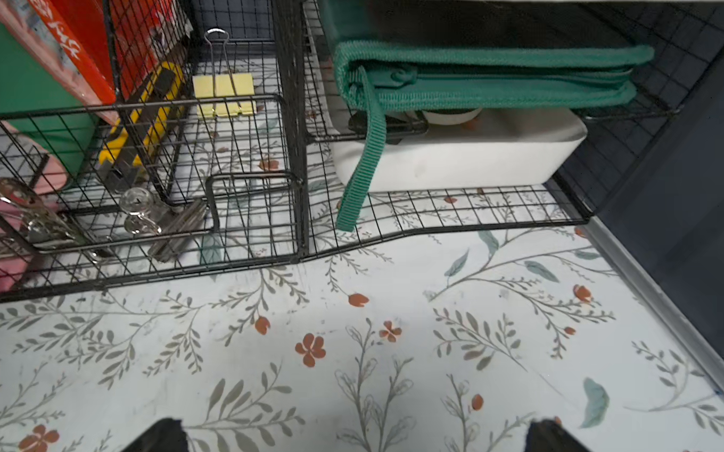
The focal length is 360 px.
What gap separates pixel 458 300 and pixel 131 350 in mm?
191

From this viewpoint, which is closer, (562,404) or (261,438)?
(261,438)

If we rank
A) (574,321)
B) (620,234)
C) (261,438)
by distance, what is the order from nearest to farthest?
(261,438) < (574,321) < (620,234)

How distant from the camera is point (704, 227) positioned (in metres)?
0.257

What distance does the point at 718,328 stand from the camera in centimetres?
25.3

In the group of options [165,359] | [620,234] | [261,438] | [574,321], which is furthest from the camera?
[620,234]

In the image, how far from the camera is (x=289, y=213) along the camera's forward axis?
262 millimetres

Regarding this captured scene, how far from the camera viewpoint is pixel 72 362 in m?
0.185

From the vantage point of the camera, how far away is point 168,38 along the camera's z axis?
1.094 feet

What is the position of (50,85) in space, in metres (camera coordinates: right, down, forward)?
(-0.215, -0.090, 0.247)

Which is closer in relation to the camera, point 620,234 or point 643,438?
point 643,438

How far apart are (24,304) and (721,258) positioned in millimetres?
444

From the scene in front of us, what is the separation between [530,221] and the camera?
0.274 meters

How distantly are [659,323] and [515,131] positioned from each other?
0.149m

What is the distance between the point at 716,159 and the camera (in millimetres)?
246

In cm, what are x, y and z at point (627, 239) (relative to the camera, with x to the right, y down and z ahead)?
(23.3, 1.1, 31.6)

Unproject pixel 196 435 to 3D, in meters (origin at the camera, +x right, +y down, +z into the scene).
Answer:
(-0.079, 0.094, 0.169)

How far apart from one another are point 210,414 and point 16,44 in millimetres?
246

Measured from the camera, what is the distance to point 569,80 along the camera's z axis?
0.195m

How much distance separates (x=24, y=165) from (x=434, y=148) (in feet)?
0.985

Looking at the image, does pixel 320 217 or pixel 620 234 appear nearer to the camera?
pixel 320 217

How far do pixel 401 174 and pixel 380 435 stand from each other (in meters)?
0.149

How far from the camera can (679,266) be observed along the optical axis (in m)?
0.275
